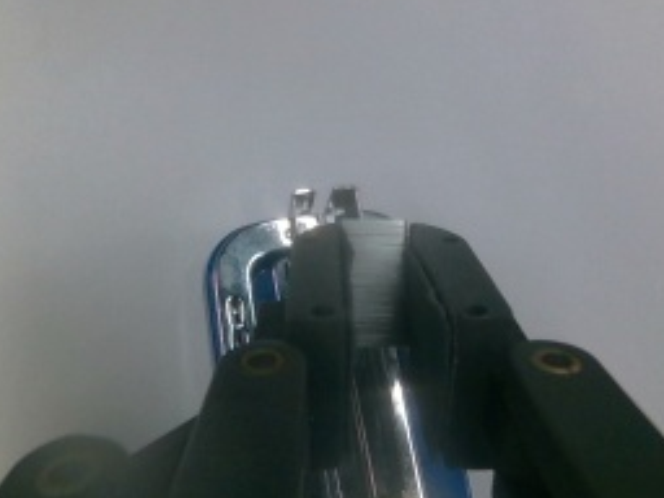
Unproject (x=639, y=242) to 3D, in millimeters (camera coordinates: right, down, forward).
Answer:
(95, -2, 174)

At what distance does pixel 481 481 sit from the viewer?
0.449 ft

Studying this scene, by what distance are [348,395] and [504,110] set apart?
0.139 m

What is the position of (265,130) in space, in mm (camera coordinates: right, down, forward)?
(-20, -36, 173)

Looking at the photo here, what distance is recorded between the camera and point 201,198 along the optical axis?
16.3 cm

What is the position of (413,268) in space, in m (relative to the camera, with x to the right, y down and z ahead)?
(0.013, 0.003, 0.091)

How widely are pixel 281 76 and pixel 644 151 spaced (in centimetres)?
12.2

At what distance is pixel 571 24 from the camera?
20.2cm

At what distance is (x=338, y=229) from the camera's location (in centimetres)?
10.1

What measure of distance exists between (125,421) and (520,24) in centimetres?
18.1

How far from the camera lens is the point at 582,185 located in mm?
179

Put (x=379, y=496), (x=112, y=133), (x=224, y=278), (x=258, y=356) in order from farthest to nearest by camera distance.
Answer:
1. (x=112, y=133)
2. (x=224, y=278)
3. (x=379, y=496)
4. (x=258, y=356)

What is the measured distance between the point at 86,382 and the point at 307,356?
0.301ft

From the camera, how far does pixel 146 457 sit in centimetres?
6.2

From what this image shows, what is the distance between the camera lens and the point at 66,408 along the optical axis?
13.9 centimetres

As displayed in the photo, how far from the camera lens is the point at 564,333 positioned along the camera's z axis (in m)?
0.161

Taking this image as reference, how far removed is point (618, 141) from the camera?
18.7 cm

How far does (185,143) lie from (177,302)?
49 mm

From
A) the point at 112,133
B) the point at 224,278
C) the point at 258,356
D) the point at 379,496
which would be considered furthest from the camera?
the point at 112,133

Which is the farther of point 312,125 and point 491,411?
point 312,125

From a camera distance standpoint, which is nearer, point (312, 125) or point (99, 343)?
point (99, 343)

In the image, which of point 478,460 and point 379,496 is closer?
point 478,460

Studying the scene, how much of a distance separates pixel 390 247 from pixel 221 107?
0.320 ft
